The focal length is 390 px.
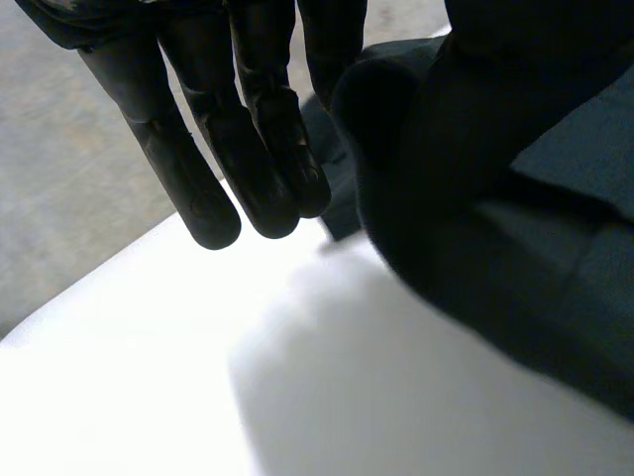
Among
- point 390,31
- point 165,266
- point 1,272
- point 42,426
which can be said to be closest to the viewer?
point 42,426

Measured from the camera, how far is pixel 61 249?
549 mm

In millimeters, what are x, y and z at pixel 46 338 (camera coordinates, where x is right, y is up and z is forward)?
(-293, -105, 415)

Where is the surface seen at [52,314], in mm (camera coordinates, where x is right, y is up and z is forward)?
(-332, -92, 483)

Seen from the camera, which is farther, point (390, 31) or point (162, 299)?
point (390, 31)

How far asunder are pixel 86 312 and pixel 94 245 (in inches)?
7.27

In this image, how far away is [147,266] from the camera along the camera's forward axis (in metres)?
0.44

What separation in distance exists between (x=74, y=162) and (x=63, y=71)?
115 millimetres

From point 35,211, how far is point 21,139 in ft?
0.31

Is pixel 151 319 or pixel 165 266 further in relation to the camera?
pixel 165 266

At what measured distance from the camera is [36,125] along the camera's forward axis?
0.50 metres

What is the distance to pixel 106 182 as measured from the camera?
0.55 meters

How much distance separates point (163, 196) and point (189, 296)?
336 millimetres

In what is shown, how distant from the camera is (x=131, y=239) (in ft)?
1.92

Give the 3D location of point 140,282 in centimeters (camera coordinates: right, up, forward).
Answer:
(-18.4, -4.2, 40.1)

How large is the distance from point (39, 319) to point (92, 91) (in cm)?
30.9

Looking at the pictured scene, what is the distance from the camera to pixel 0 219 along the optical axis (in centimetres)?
51.1

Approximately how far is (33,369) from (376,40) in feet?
2.21

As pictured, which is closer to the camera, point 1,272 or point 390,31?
point 1,272

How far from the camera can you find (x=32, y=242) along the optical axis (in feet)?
1.74

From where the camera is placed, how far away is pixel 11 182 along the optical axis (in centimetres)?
50.6

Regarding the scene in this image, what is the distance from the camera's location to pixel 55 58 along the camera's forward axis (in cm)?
49.4

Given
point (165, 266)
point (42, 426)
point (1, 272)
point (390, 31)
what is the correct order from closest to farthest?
1. point (42, 426)
2. point (165, 266)
3. point (1, 272)
4. point (390, 31)
